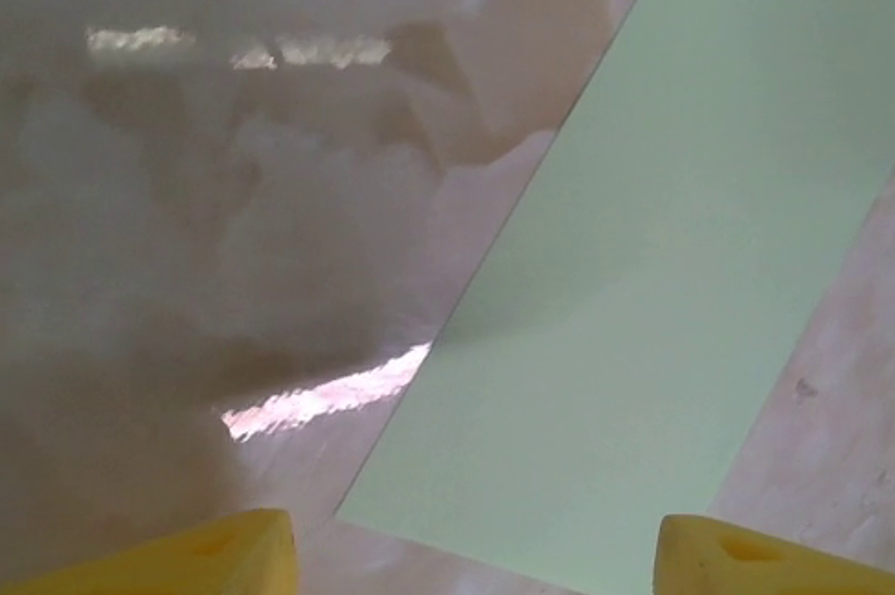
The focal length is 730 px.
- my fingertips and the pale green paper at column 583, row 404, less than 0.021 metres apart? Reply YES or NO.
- NO
